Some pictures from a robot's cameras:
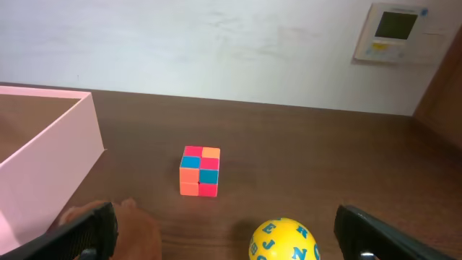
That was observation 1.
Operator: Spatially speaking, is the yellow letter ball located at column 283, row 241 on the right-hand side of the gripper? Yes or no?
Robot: yes
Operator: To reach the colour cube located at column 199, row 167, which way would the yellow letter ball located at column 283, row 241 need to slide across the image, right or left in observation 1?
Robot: left
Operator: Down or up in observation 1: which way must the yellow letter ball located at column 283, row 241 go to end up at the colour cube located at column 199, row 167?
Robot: up
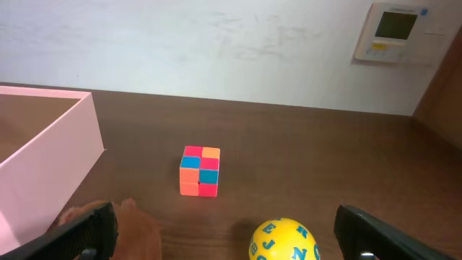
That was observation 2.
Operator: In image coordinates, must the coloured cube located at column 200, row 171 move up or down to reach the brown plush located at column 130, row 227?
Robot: down
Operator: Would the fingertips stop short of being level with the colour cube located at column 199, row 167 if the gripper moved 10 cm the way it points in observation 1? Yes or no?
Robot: yes
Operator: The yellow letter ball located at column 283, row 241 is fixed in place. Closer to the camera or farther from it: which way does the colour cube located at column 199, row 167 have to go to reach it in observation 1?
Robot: closer
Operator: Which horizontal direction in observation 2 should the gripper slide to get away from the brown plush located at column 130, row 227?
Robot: right
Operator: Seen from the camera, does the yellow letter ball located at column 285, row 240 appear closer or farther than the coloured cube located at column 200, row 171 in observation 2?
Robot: closer
